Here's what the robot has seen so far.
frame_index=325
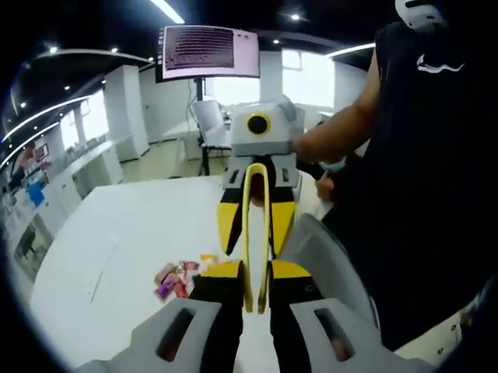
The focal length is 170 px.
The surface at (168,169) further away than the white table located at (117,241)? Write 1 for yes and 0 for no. 1
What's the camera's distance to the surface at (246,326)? 0.27 metres.
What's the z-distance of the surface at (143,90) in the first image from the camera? 3.35 metres.
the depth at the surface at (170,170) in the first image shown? 2.68 metres.
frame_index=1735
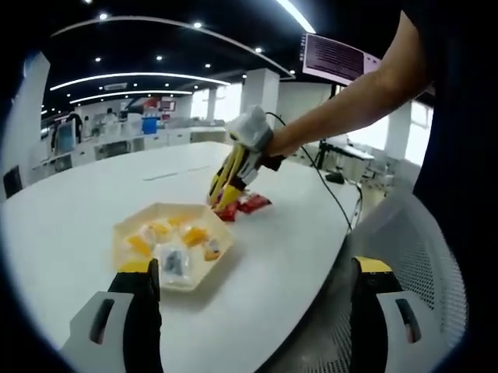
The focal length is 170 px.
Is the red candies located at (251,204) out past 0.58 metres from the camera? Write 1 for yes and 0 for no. 0
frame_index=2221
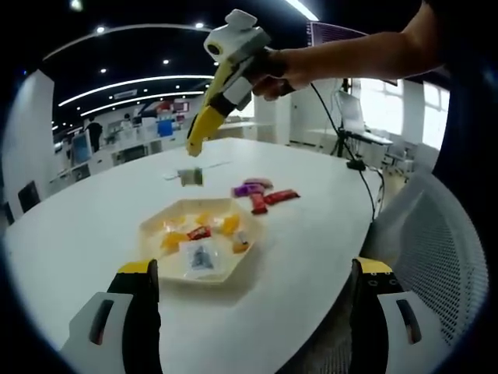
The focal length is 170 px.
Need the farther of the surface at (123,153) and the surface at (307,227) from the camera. The surface at (123,153).
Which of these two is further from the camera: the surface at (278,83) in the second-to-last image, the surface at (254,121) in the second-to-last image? The surface at (278,83) in the second-to-last image.
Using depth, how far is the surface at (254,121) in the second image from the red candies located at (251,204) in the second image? 0.20 metres.
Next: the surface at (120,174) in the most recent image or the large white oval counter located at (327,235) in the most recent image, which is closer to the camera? The large white oval counter located at (327,235) in the most recent image.
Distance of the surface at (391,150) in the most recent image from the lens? 2.90 metres.
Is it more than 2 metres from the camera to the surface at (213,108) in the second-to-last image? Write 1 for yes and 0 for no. 1
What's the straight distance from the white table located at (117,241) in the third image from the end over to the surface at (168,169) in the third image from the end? 2.55 metres.
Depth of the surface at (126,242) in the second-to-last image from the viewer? 0.21 metres.
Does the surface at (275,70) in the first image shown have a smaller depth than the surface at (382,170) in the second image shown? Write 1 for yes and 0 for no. 0
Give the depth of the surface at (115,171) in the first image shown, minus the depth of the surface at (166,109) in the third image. -2.59 metres.
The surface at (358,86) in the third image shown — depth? 2.85 metres.
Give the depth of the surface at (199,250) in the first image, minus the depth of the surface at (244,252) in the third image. 0.22 metres.
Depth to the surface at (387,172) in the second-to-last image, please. 3.11 metres.
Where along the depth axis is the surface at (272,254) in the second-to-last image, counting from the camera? 0.26 metres.
